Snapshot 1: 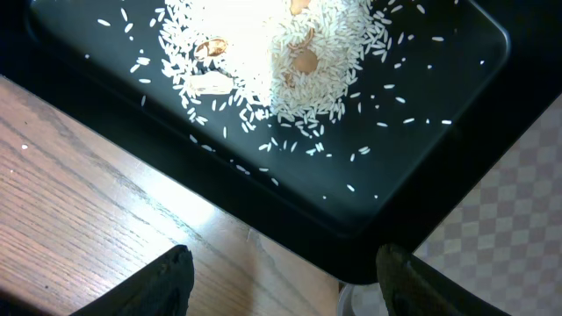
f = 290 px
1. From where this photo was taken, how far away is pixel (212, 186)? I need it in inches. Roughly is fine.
6
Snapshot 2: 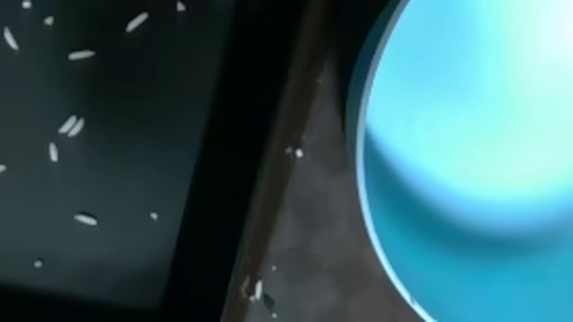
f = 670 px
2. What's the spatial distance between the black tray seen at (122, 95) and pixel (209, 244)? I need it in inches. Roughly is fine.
2
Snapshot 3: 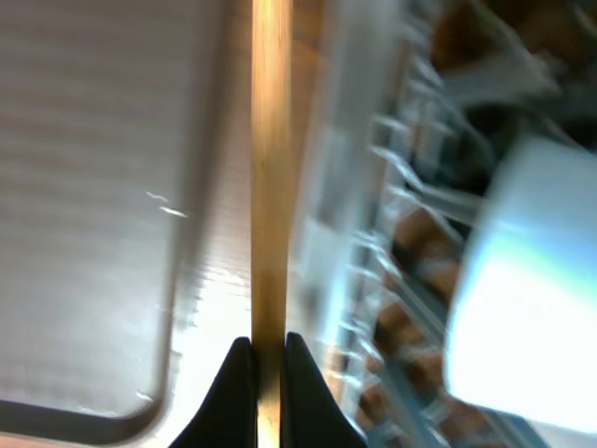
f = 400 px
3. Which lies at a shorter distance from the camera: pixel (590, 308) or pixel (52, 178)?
pixel (590, 308)
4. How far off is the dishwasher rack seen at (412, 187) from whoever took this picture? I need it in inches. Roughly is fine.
9
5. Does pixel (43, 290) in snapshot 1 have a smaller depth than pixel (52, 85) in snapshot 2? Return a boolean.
False
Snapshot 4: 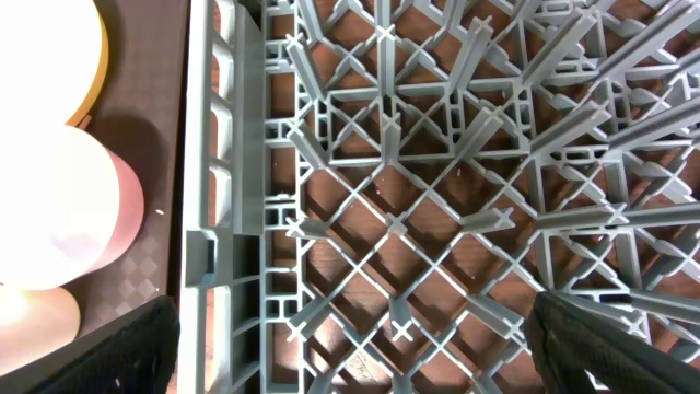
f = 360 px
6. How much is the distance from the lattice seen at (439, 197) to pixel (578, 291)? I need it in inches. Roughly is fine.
4
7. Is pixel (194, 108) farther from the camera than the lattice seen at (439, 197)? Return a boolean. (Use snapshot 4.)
False
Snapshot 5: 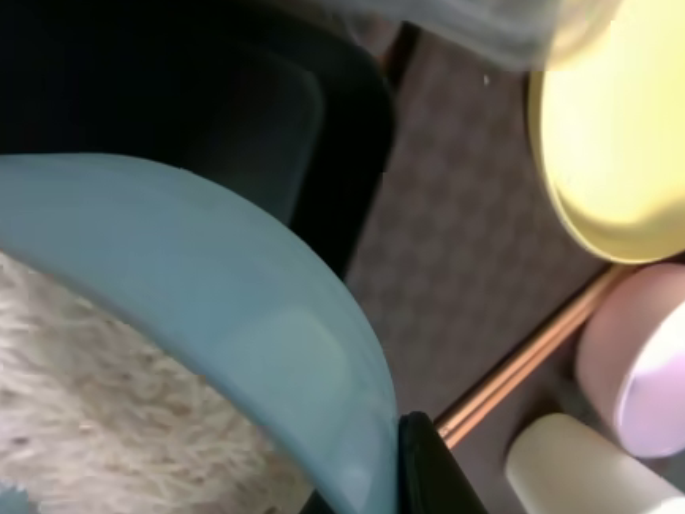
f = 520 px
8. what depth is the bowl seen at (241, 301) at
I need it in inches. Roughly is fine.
3
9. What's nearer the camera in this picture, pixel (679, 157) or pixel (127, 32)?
pixel (127, 32)
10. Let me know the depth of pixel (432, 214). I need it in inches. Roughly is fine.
9
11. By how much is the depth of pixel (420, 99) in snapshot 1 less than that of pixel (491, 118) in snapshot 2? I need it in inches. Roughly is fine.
1
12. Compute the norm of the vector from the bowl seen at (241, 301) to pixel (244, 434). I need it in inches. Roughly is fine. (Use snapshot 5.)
2
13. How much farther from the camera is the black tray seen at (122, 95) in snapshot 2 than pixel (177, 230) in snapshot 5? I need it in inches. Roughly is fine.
4
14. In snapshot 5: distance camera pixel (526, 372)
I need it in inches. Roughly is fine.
11
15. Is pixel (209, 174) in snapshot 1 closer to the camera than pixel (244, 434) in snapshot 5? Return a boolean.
False
